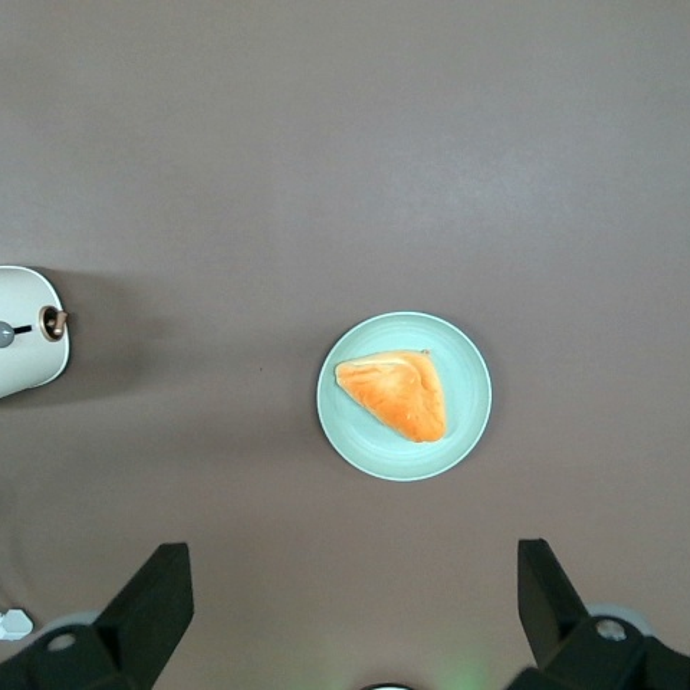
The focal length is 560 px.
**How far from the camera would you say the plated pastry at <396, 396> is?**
61.7 centimeters

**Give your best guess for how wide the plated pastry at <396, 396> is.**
10.5 centimeters

